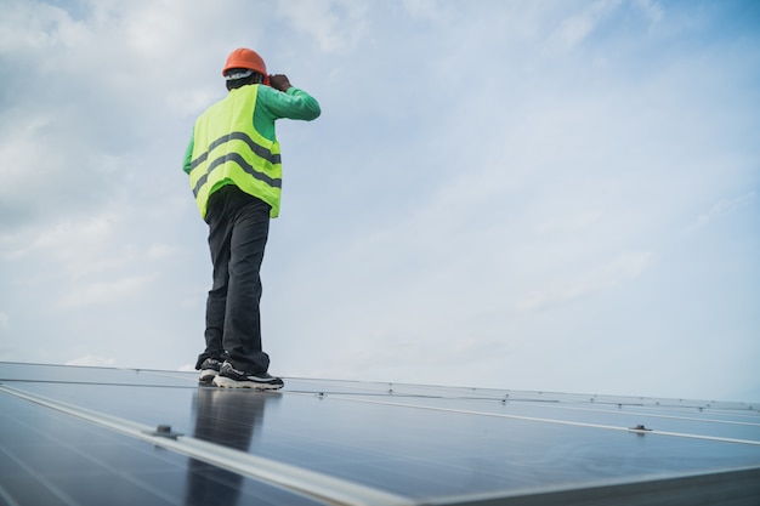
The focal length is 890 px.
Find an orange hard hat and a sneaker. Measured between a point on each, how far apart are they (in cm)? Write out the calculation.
Orange hard hat: at (247, 62), depth: about 469.3 cm
Sneaker: at (245, 379), depth: about 419.8 cm
Gap across the image: about 160.6 cm
Depth gap = 469.3 - 419.8 = 49.5 cm
Distance = sqrt(gap across the image^2 + depth gap^2) = sqrt(160.6^2 + 49.5^2) = 168.1 cm
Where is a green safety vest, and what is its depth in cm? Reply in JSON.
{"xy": [234, 152], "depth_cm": 442.0}
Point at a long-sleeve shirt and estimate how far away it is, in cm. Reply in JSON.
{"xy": [272, 113], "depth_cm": 458.9}
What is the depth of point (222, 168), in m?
4.437
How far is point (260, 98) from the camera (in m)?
4.546
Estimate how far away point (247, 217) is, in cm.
444.2
